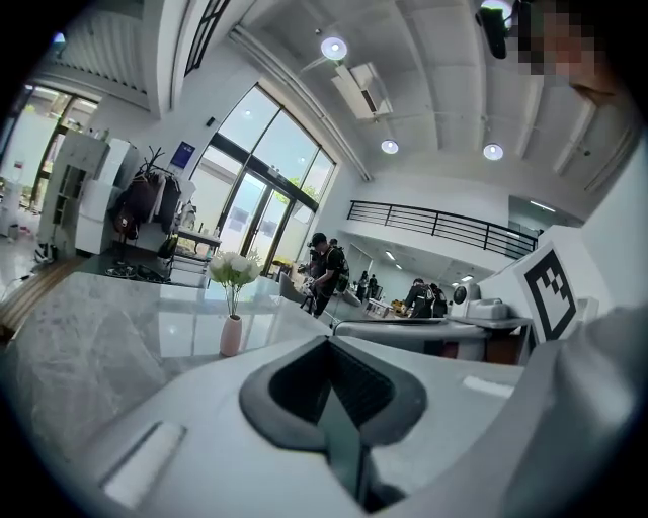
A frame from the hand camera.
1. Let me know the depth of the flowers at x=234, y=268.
34 centimeters.
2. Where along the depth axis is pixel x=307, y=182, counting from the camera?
426 centimeters.
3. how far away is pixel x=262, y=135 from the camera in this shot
286 centimeters.
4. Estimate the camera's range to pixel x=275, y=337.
56 centimeters.
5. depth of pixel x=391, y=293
614 centimeters.
